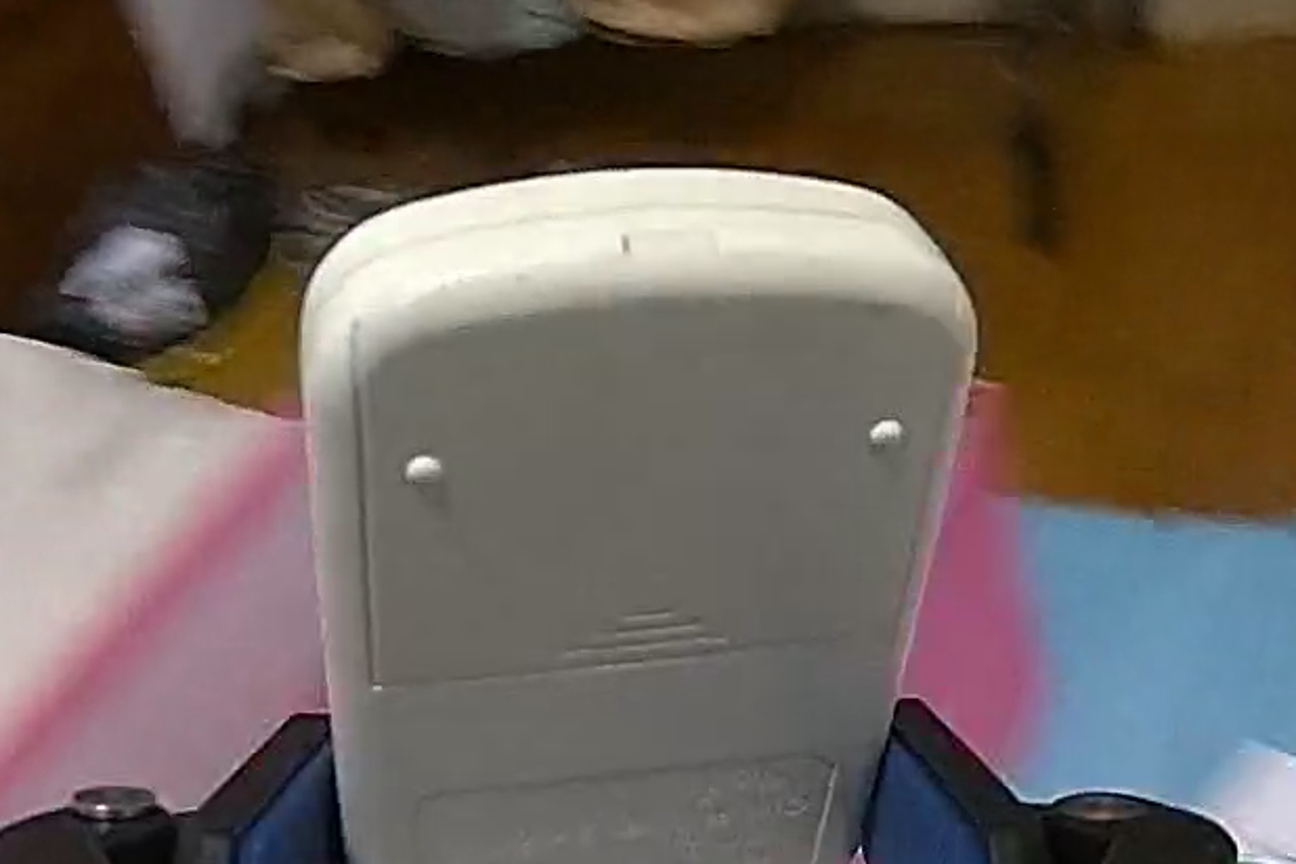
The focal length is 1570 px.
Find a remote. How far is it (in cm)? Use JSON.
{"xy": [617, 579], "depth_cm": 10.7}
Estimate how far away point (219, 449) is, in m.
0.675
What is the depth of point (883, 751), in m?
0.124
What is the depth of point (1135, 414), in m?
1.166
